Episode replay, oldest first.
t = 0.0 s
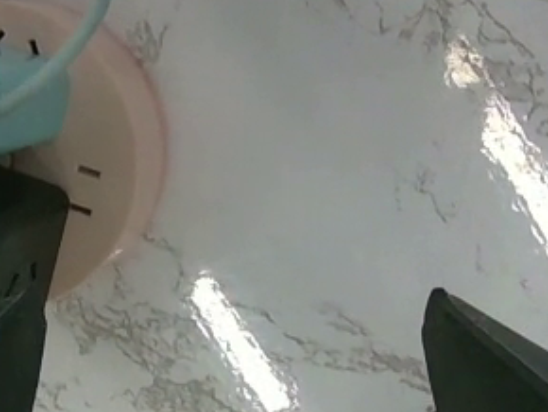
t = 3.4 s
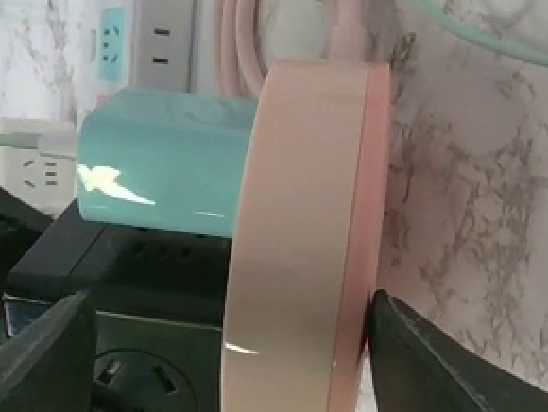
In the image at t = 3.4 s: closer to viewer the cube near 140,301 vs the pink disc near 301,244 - the pink disc
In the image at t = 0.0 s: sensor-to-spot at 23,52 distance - 220 mm
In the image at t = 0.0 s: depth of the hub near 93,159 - 235 mm
